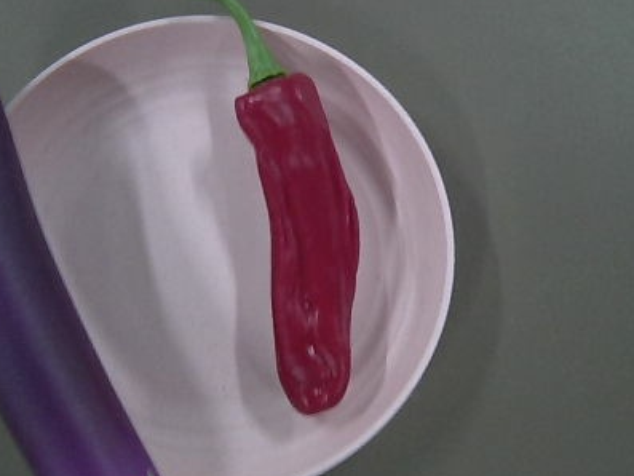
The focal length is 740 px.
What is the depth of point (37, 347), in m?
0.250
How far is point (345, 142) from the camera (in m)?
0.315
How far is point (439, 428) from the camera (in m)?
0.309
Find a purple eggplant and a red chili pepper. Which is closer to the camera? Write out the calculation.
Purple eggplant: at (10, 309), depth ≈ 25.0 cm
Red chili pepper: at (280, 114), depth ≈ 28.9 cm
Depths: 25.0 < 28.9
Closer: purple eggplant
